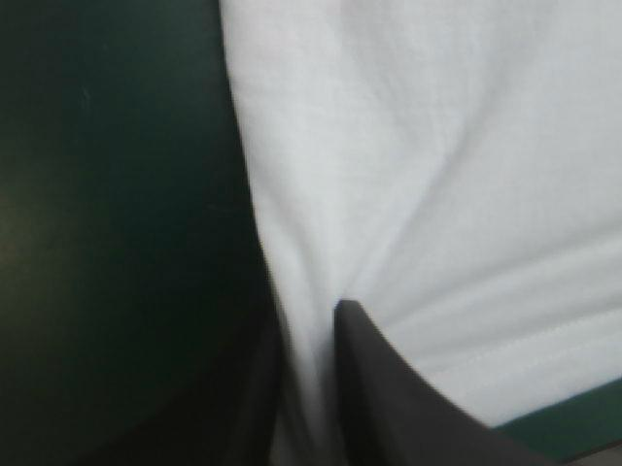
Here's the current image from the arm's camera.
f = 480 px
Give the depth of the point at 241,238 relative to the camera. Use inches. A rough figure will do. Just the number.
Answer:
6
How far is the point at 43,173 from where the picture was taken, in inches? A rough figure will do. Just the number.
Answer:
6
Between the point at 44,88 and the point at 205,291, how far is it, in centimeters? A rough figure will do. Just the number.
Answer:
8
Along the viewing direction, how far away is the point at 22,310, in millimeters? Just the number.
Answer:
144
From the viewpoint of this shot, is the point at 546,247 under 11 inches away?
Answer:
yes
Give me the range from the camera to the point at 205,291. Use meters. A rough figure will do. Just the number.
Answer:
0.15
